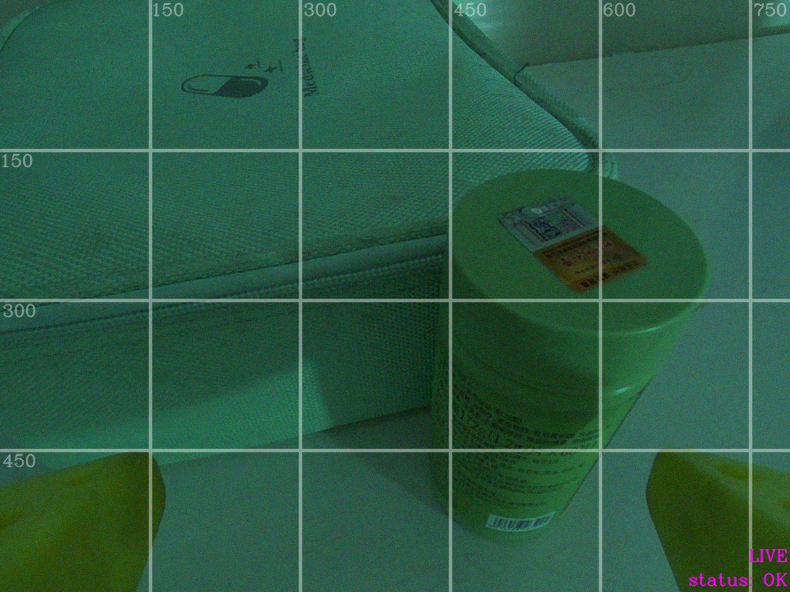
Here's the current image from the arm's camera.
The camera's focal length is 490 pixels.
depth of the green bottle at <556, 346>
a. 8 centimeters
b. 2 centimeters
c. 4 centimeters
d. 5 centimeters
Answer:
a.
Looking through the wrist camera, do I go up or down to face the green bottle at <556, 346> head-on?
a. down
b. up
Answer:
b.
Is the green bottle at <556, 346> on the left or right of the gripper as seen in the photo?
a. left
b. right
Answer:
b.
